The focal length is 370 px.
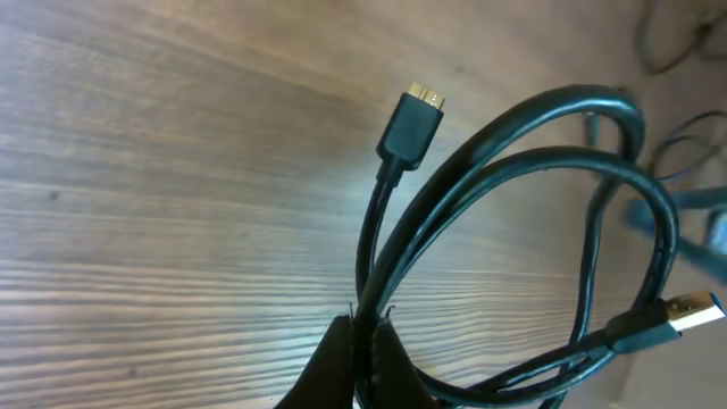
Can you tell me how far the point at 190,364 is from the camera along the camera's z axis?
9.09 inches

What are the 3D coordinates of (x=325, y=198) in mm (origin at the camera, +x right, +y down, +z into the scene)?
(-27, -5, 257)

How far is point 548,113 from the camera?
0.284 ft

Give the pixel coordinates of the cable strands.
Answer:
(500, 149)

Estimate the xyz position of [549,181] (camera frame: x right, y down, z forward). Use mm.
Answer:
(208, -28, 412)

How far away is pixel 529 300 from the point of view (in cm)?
45.2

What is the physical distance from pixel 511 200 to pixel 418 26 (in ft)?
0.67

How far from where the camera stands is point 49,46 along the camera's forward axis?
0.16 metres

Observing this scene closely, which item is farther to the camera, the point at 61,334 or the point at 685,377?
the point at 685,377

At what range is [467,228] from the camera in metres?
0.35

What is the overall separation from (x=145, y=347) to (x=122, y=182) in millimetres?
98

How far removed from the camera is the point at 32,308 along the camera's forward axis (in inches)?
7.06

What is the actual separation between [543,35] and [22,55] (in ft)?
1.25

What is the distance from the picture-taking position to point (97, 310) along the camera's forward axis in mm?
195

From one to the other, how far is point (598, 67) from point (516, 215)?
0.20 m

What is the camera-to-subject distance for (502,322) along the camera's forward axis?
0.43 m

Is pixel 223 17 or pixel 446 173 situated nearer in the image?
pixel 446 173

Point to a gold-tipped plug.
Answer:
(682, 312)

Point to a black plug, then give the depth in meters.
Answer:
(409, 123), 0.110 meters

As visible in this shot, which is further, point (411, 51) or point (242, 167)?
point (411, 51)
